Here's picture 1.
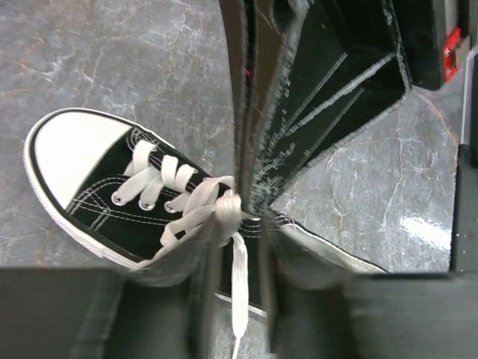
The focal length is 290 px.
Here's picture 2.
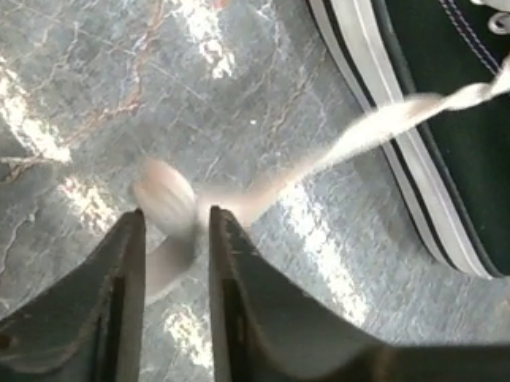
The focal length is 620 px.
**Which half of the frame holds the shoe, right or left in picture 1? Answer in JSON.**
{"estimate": "left"}

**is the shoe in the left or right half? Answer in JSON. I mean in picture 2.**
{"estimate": "right"}

